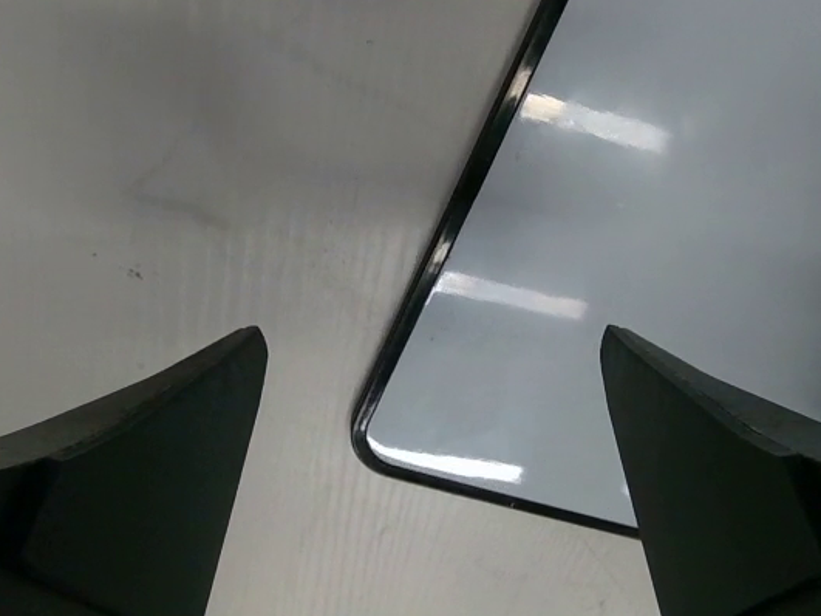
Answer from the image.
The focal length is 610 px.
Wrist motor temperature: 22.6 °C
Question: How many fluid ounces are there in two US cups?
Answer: Two US cups hold 16 US fluid ounces.

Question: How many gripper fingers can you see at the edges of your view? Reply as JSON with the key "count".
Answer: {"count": 2}

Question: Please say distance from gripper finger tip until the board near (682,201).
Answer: 9.5 centimetres

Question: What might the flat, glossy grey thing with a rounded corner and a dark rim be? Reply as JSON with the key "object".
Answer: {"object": "a board or panel"}

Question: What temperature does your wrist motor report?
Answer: 22.6 °C

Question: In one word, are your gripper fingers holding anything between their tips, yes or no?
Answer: No

